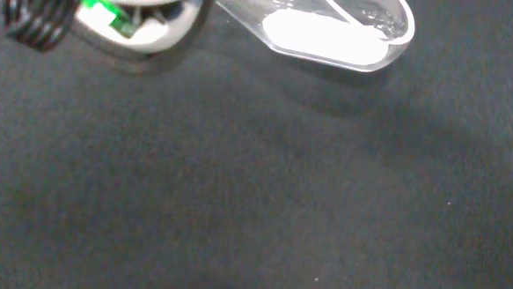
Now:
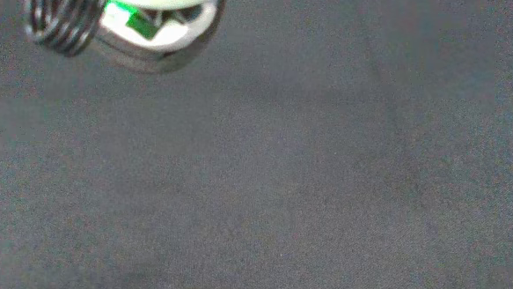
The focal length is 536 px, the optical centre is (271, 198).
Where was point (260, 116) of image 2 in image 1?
[431, 8]
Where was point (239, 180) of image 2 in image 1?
[399, 87]
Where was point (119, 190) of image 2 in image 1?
[244, 63]
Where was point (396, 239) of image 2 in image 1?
out of view
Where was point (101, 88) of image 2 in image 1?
out of view
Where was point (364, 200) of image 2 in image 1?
out of view
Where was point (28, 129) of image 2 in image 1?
out of view
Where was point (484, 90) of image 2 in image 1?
out of view
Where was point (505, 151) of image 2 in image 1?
out of view
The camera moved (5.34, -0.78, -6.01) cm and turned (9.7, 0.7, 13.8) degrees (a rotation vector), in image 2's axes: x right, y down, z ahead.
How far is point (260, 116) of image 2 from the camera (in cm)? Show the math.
Match in image 1: (431, 8)
Lens distortion: small
Without the rotation = (431, 8) rotated by (-9.7, -0.7, -13.8) degrees = (380, 75)
Disparity in x = 380 - 260 = 120 px
Pixels from centre = 380 - 271 = 109 px
Depth = (focal length * move right - pixels from centre * move ahead) / disparity = (536 * 5.34 - 109 * (-6.01)) / 120 = (2862.24 - (-655.09)) / 120 = 3517.33 / 120 = 29.3 cm
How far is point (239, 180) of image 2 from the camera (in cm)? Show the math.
Match in image 1: (399, 87)
Lens distortion: small
Without the rotation = (399, 87) rotated by (-9.7, -0.7, -13.8) degrees = (370, 153)
Disparity in x = 370 - 239 = 131 px
Pixels from centre = 370 - 271 = 99 px
Depth = (focal length * move right - pixels from centre * move ahead) / disparity = (536 * 5.34 - 99 * (-6.01)) / 131 = (2862.24 - (-594.99)) / 131 = 3457.23 / 131 = 26.4 cm
